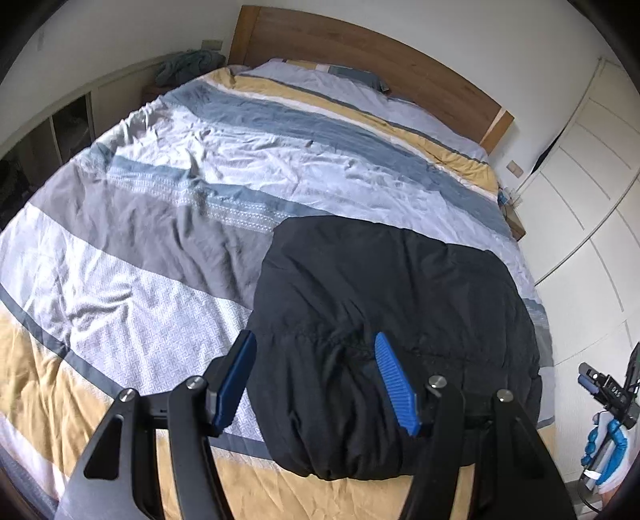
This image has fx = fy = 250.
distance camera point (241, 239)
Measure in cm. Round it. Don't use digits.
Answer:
Forty-two centimetres.
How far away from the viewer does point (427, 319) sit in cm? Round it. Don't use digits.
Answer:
Twenty-seven centimetres.
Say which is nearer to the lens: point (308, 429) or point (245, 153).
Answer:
Point (308, 429).
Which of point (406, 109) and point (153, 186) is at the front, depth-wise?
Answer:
Point (153, 186).
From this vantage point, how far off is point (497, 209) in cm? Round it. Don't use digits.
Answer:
One hundred one centimetres.
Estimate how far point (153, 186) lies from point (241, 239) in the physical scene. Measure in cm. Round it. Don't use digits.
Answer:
Twenty-five centimetres.
